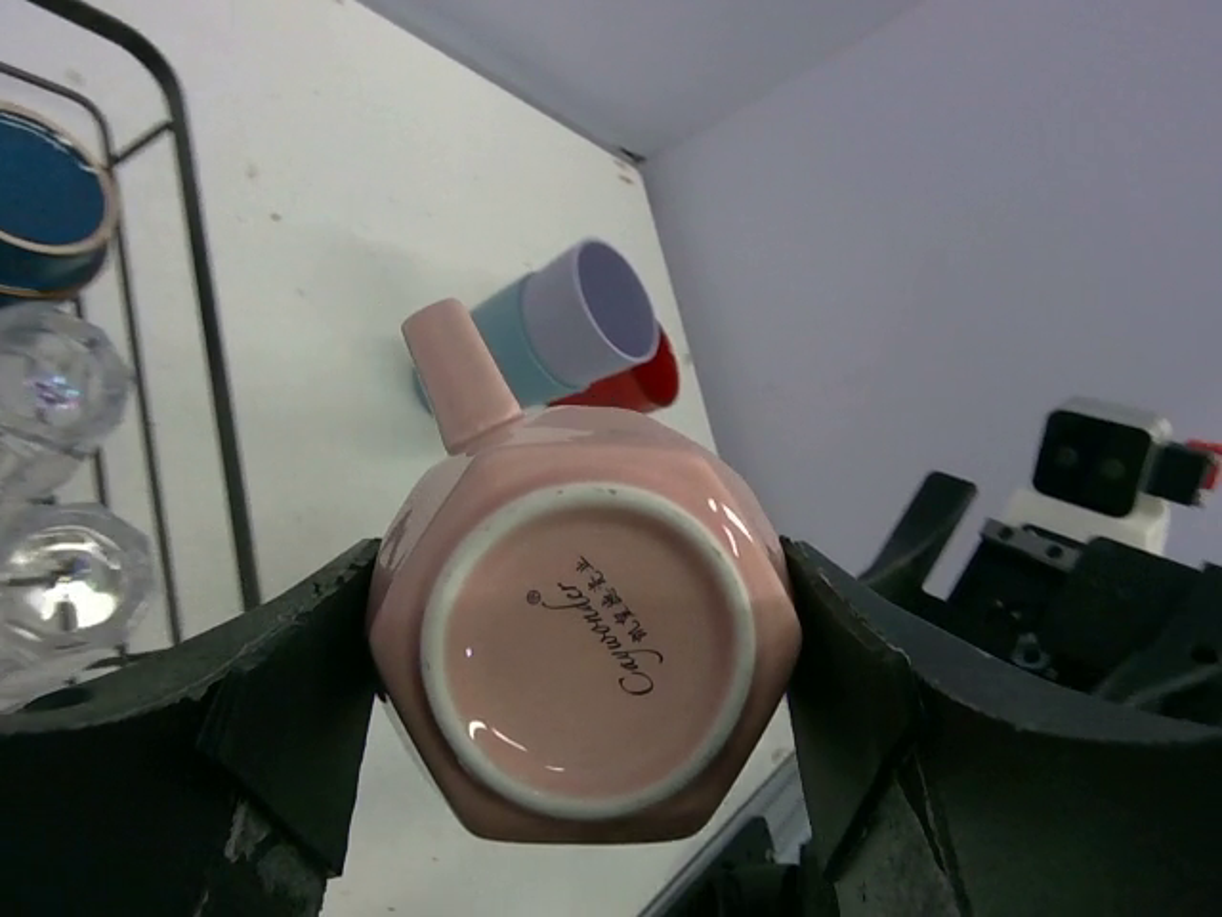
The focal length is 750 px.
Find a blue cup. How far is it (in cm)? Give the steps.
Location: (44, 199)
Endpoints: (60, 130), (60, 298)
Span in the image = 298 − 130 = 168 px
Actual span ≈ 5.5 cm
Distance from the camera = focal length × actual span / span in the image = 750 × 5.5 / 168 = 24.6 cm
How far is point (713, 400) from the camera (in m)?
0.941
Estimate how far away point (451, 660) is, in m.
0.110
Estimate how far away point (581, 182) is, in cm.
78.8
